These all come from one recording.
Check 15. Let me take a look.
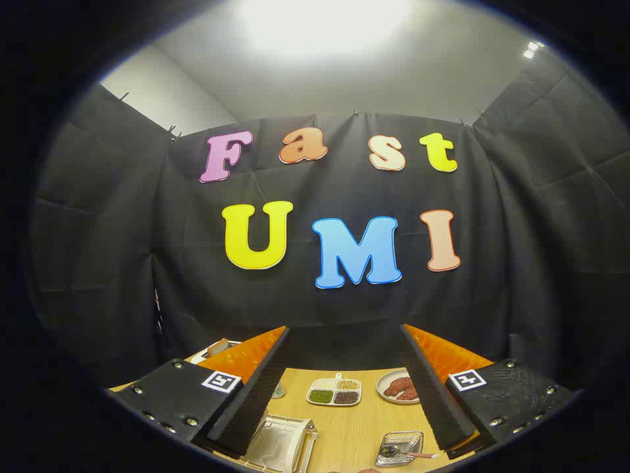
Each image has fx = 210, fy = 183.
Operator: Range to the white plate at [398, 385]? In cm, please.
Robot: About 44.5 centimetres.
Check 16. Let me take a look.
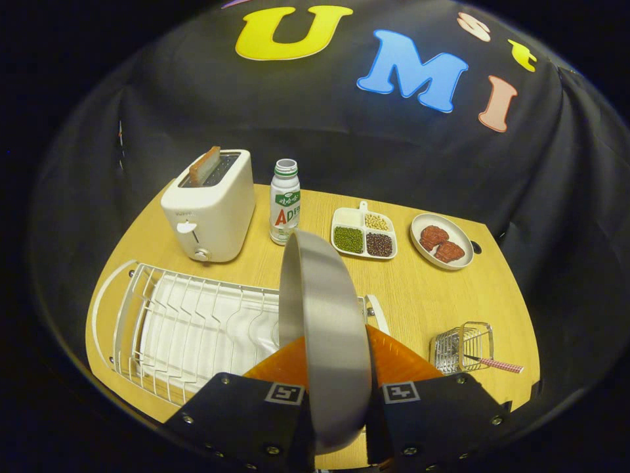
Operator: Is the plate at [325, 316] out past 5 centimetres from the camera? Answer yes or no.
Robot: Yes
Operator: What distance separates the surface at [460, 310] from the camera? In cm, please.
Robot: The surface at [460, 310] sits about 36.3 centimetres away.
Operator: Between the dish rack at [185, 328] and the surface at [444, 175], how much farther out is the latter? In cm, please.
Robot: Close to 37.8 centimetres.
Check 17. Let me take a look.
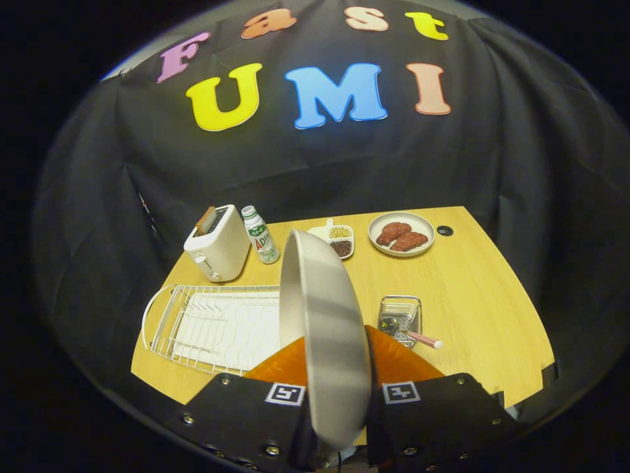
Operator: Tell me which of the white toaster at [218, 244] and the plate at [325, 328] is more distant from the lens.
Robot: The more distant is the white toaster.
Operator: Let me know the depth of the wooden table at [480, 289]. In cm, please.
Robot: 39.3 centimetres or so.
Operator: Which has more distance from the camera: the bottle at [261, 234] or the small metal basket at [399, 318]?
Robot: The bottle, by depth.
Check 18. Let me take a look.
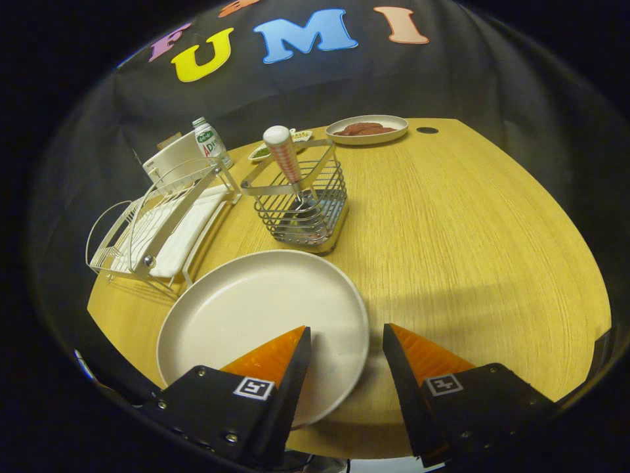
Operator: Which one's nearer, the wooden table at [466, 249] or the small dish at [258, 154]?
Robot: The wooden table is closer to the camera.
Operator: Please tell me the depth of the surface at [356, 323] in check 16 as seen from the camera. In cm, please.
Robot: 8.8 centimetres.
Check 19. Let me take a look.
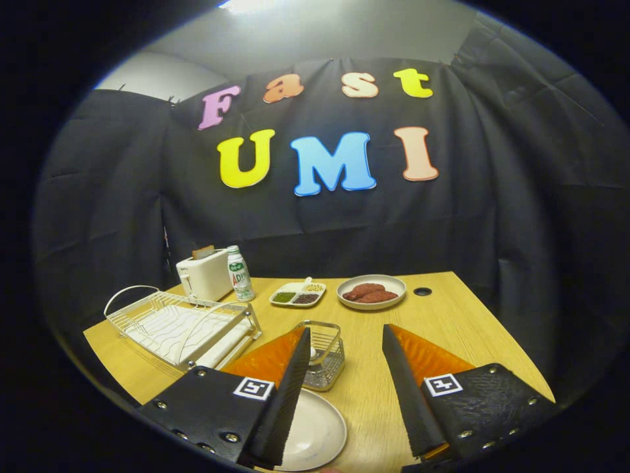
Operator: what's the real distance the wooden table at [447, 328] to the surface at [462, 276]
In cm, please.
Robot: Looks like 56.5 centimetres.
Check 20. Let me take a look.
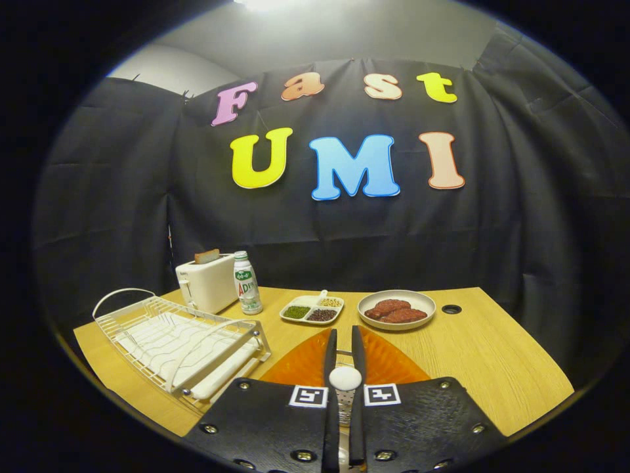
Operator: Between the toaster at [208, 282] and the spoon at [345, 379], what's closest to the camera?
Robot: The spoon is nearer the lens.
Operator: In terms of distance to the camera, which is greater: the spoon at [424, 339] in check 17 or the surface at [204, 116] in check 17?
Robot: The surface at [204, 116] in check 17, I'd say.
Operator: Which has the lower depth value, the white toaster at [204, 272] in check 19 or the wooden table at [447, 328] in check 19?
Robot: Pretty sure it's the wooden table.
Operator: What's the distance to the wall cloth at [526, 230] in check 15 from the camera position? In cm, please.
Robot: I'd say 57.7 centimetres.
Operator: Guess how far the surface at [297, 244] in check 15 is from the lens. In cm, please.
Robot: That's 80.3 centimetres.
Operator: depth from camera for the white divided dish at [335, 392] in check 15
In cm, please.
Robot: The camera is 46.8 centimetres from the white divided dish at [335, 392] in check 15.
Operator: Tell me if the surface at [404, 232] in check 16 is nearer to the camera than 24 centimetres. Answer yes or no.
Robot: No
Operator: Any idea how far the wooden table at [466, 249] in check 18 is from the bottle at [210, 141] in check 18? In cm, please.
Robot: Best guess: 59.2 centimetres.
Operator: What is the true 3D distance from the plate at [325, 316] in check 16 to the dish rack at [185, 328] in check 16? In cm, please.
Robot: I get 32.4 centimetres.
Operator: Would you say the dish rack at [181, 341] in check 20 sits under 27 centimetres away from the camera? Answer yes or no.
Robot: No
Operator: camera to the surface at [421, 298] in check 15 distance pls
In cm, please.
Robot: The surface at [421, 298] in check 15 sits about 73.9 centimetres away.
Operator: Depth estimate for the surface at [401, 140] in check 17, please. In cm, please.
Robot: The depth is 68.3 centimetres.
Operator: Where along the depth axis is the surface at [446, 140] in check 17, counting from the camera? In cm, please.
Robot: Looks like 65.8 centimetres.
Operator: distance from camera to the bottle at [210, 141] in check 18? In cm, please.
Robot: About 45.7 centimetres from the camera.
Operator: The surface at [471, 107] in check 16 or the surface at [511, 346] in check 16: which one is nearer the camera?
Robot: The surface at [511, 346] in check 16 is closer to the camera.
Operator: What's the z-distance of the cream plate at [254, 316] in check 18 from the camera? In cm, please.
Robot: Around 19.4 centimetres.
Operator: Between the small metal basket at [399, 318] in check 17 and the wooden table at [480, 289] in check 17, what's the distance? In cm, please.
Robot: approx 22.9 centimetres
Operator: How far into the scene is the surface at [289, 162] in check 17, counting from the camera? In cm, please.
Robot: Around 74.0 centimetres.
